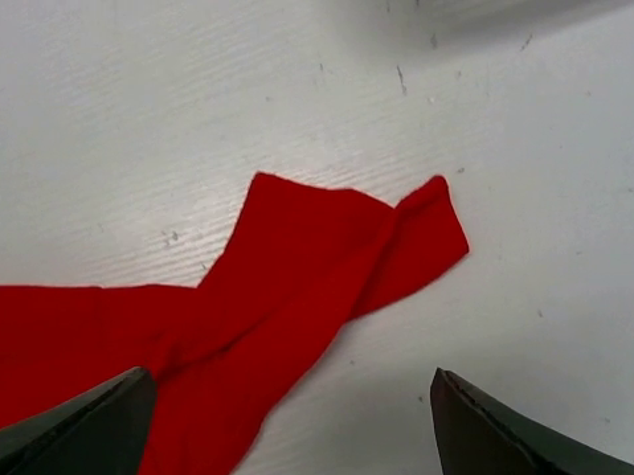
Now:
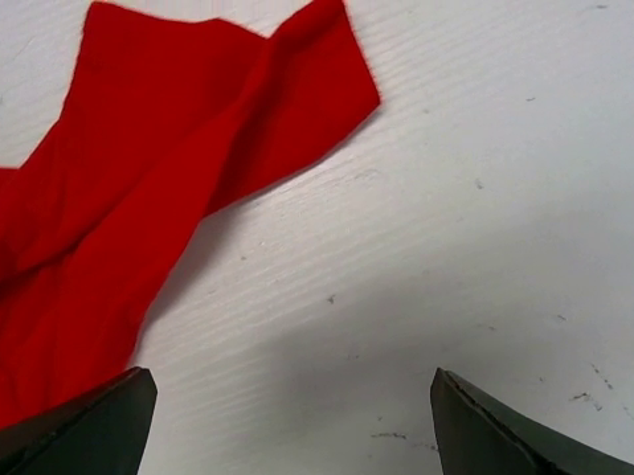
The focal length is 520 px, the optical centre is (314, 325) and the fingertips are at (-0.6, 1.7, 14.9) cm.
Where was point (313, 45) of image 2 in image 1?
[423, 212]
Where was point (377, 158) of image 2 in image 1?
[464, 289]
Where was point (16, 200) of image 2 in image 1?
[192, 311]
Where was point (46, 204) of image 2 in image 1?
[214, 314]
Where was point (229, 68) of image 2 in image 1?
[359, 224]
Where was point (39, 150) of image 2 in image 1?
[211, 274]
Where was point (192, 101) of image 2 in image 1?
[330, 246]
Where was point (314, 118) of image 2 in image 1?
[420, 261]
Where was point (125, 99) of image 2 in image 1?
[276, 240]
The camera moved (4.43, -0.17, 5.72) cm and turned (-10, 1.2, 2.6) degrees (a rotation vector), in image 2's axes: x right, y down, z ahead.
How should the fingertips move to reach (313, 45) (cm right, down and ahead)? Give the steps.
Same point in image 1: (423, 212)
Lens distortion: small
Without the rotation = (423, 212) rotated by (10, -1.2, -2.6) degrees = (410, 108)
Disparity in x = 410 − 313 = 97 px
Pixels from centre = 410 − 314 = 96 px
Depth = (focal length × move right − pixels from centre × move ahead) ÷ disparity = (520 × 4.43 − 96 × 5.72) ÷ 97 = (2303.6 − 549.12) ÷ 97 = 1754.48 ÷ 97 = 18.1 cm
Right of the camera = (x − centre x) × depth ÷ focal length = (313 − 314) × 18.1 ÷ 520 = 0.0 cm
Down from the camera = (y − centre y) × depth ÷ focal length = (45 − 325) × 18.1 ÷ 520 = -9.7 cm
From the fingertips = (right, down, depth) − fingertips = (0.0, -9.7, 18.1) − (-0.6, 1.7, 14.9) = (0.6, -11.4, 3.2) cm
Would the fingertips close on that exact spot? no
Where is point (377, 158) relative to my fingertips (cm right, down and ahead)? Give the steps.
Same point in image 1: (464, 289)
Lens distortion: small
Without the rotation = (464, 289) rotated by (10, -1.2, -2.6) degrees = (452, 189)
Disparity in x = 452 − 377 = 75 px
Pixels from centre = 452 − 314 = 138 px
Depth = (focal length × move right − pixels from centre × move ahead) ÷ disparity = (520 × 4.43 − 138 × 5.72) ÷ 75 = (2303.6 − 789.36) ÷ 75 = 1514.24 ÷ 75 = 20.2 cm
Right of the camera = (x − centre x) × depth ÷ focal length = (377 − 314) × 20.2 ÷ 520 = 2.4 cm
Down from the camera = (y − centre y) × depth ÷ focal length = (158 − 325) × 20.2 ÷ 520 = -6.5 cm
From the fingertips = (right, down, depth) − fingertips = (2.4, -6.5, 20.2) − (-0.6, 1.7, 14.9) = (3.0, -8.2, 5.3) cm
Would the fingertips close on that exact spot? no
